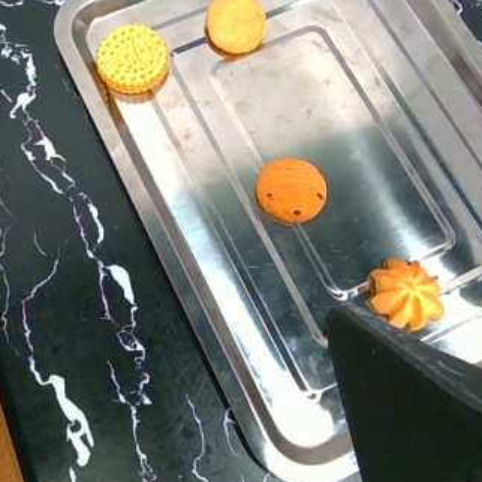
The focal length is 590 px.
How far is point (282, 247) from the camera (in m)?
0.359
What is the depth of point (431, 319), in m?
0.341
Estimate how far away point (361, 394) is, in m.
0.128
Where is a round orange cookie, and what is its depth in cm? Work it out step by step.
Location: (291, 186)
Edge pixels: (256, 191), (325, 191)
Size in the image = 325 - 256 = 69 px
True size ≈ 4.3 cm
Distance = focal length × true size / size in the image = 590 × 4.3 / 69 = 36.8 cm
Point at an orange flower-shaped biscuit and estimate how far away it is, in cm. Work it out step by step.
Location: (407, 294)
Edge pixels: (378, 270), (433, 320)
Size in the image = √((433 - 378)² + (320 - 270)²) = 74 px
True size ≈ 4.2 cm
Distance = focal length × true size / size in the image = 590 × 4.2 / 74 = 33.5 cm
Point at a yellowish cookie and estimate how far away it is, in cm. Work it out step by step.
Location: (133, 51)
Edge pixels: (96, 59), (168, 59)
Size in the image = 168 - 96 = 72 px
True size ≈ 4.7 cm
Distance = focal length × true size / size in the image = 590 × 4.7 / 72 = 38.5 cm
